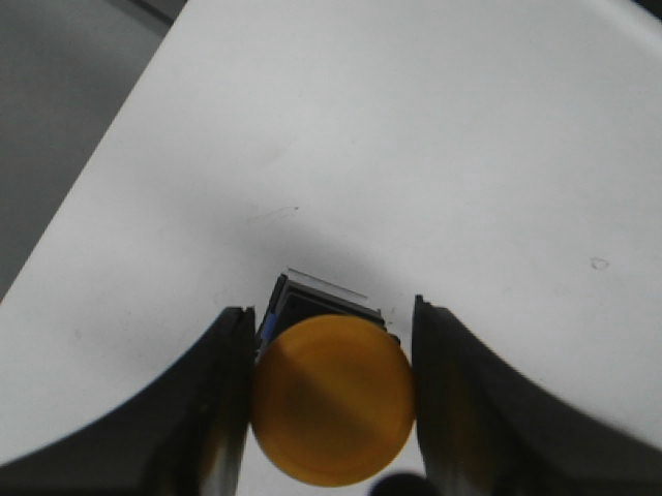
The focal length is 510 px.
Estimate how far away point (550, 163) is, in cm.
24.5
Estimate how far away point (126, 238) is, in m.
0.23
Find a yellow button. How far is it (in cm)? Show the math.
Position in the image: (332, 419)
Opposite edges: (253, 400), (413, 400)
Span in the image = 413 - 253 = 160 px
Physical span ~ 3.5 cm
Depth = focal length * physical span / span in the image = 510 * 3.5 / 160 = 11.2 cm
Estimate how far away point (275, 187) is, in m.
0.23
